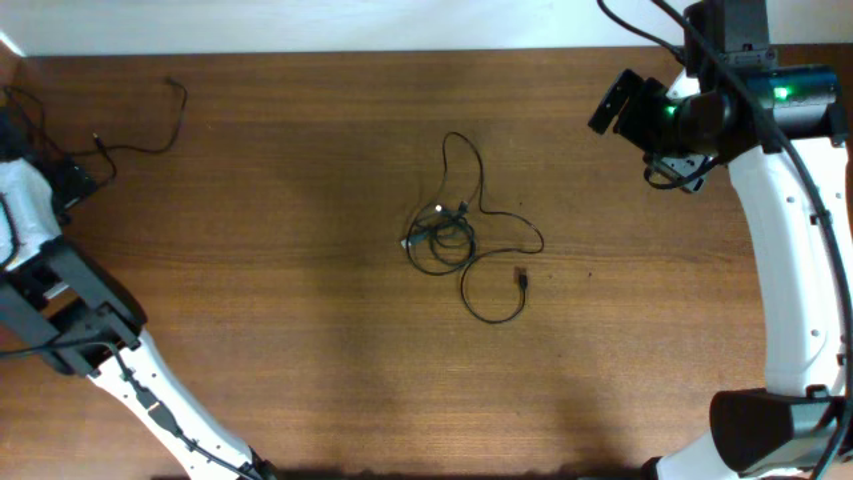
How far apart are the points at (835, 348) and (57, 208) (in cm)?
94.6
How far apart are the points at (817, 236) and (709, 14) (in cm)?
21.1
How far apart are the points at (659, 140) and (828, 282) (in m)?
0.225
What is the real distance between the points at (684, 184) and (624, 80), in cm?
12.8
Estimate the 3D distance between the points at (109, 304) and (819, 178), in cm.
63.4
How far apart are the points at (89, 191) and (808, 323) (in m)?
0.931
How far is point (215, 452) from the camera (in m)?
0.671
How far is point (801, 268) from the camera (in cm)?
41.9
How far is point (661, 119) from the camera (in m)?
0.586
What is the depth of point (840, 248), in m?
0.420
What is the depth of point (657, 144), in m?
0.602
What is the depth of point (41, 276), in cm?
60.6
